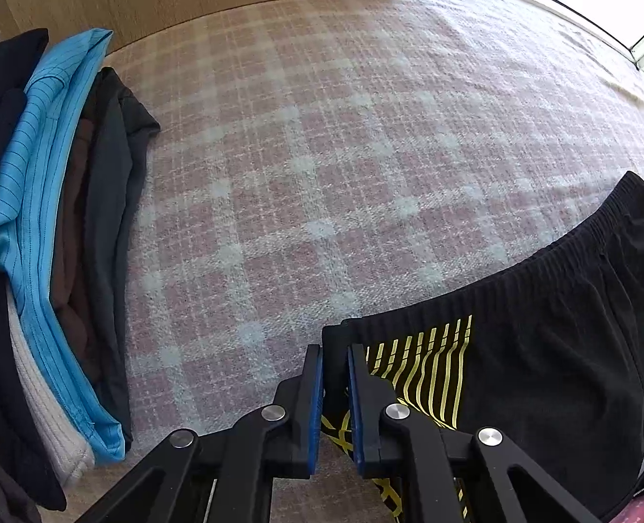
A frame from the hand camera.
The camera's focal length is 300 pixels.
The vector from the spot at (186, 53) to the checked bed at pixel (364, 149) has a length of 189 mm.
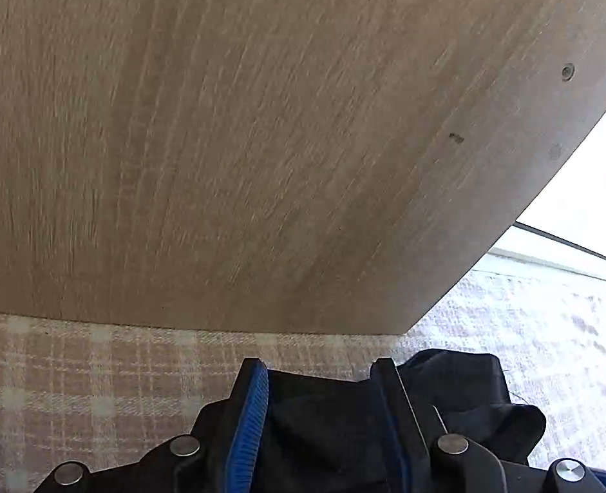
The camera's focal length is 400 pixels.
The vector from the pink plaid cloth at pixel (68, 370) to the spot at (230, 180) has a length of 124 mm.
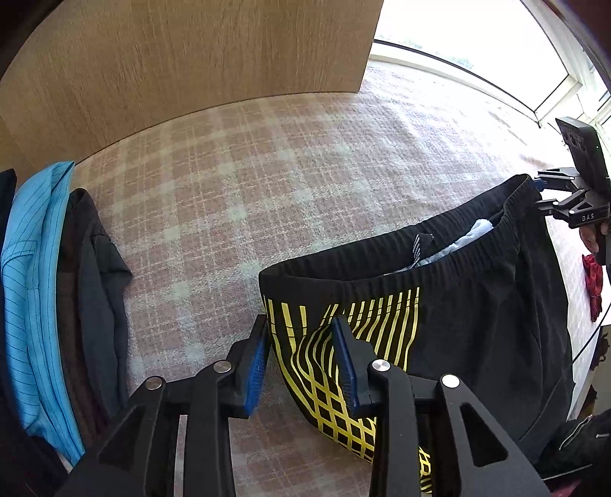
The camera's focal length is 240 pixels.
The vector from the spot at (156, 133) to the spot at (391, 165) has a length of 261 mm.
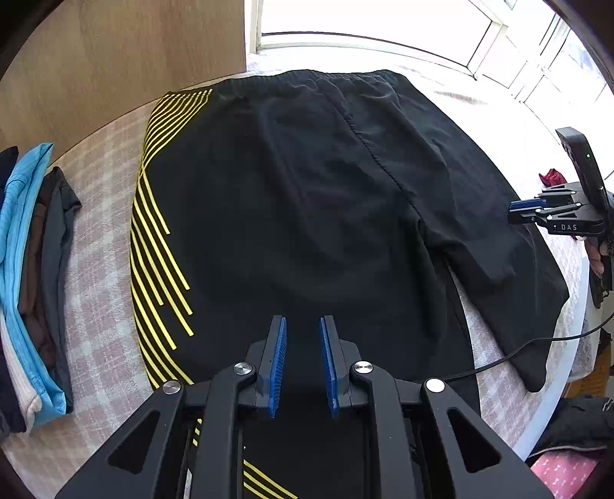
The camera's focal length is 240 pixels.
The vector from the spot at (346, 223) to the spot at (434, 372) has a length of 128 mm.
